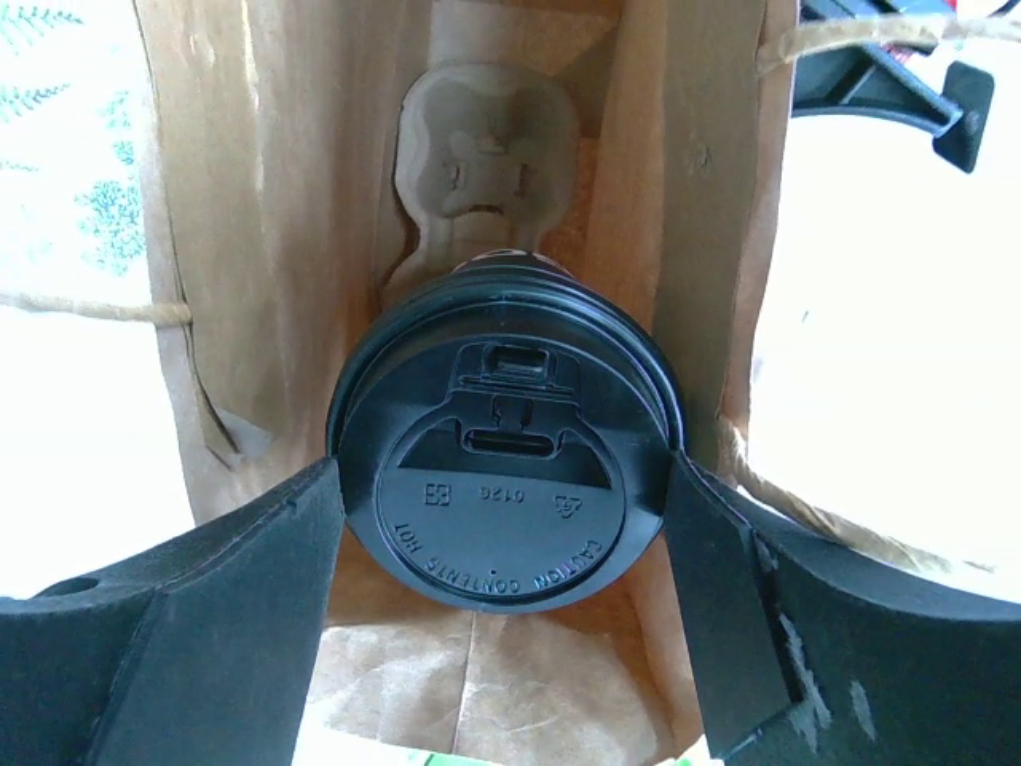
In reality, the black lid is 7.8 cm wide.
